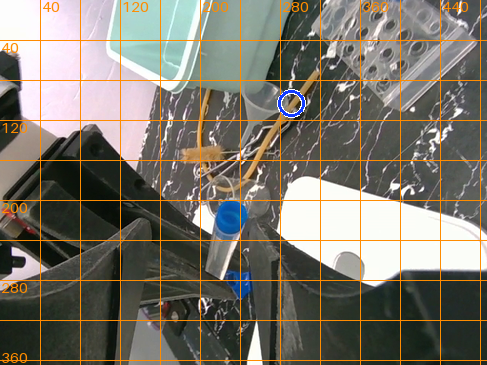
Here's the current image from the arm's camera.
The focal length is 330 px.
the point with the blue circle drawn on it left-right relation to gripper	right
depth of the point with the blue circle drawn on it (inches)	16
